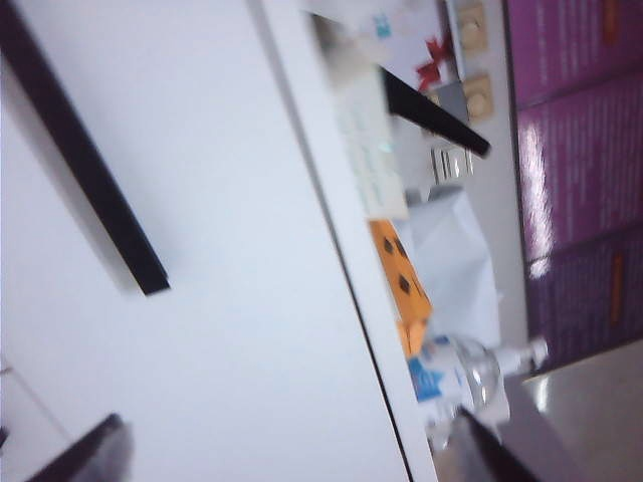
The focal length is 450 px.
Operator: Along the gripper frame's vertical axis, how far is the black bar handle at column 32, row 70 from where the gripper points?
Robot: 0.051 m up
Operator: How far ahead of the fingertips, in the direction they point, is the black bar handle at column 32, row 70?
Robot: 0.127 m
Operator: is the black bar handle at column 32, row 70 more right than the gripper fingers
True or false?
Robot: false
